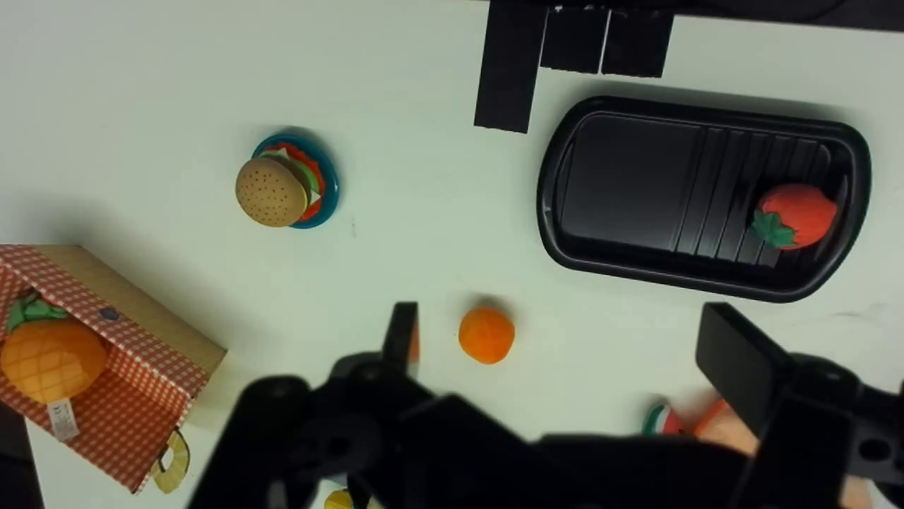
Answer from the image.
- farther from lens, the small orange fruit or the red strawberry: small orange fruit
- width of the small orange fruit (millimetres): 54
- width of the black ribbed tray in scene (millimetres): 153
